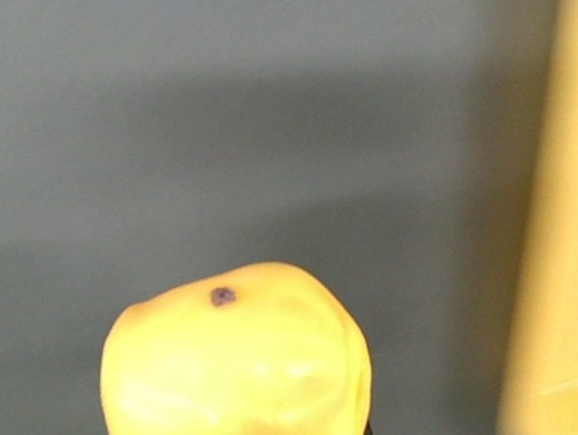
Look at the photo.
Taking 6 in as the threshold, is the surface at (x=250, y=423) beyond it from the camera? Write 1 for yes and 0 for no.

0

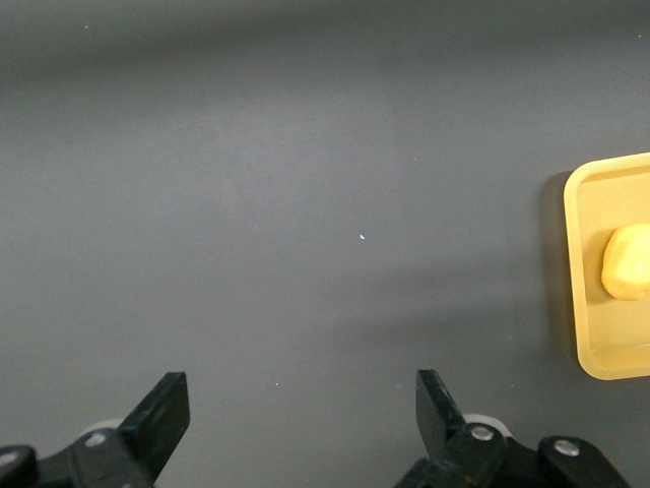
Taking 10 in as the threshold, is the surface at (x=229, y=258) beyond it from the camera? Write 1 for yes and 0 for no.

1

